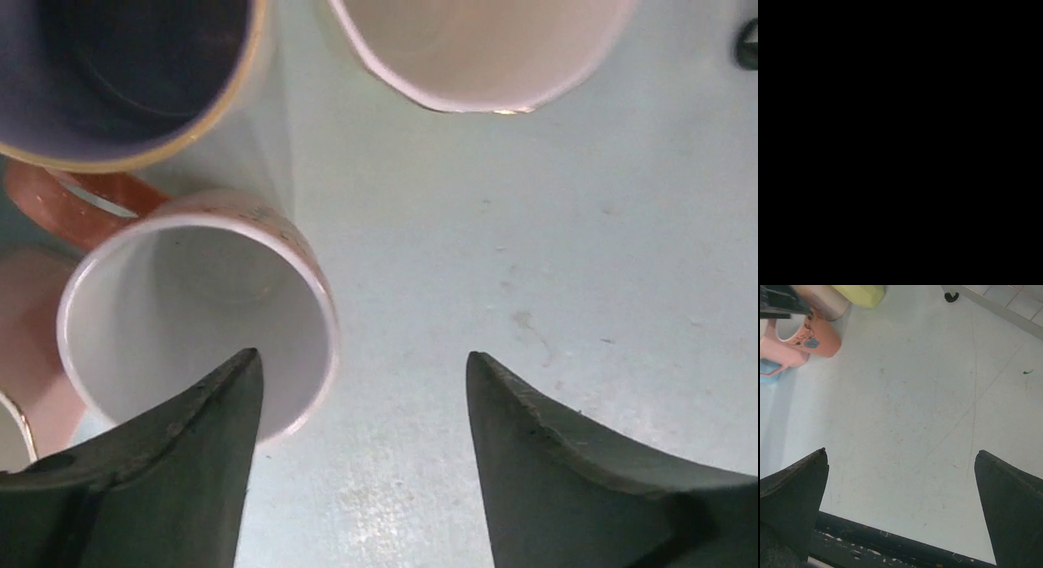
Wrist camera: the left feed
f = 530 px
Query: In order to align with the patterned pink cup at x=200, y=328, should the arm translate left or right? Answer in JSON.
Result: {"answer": "left"}
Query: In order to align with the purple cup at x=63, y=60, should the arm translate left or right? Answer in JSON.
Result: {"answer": "left"}
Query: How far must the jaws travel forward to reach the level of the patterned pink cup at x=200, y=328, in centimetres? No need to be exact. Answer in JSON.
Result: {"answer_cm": 6}
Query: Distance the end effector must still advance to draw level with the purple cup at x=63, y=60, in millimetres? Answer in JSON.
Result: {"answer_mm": 117}
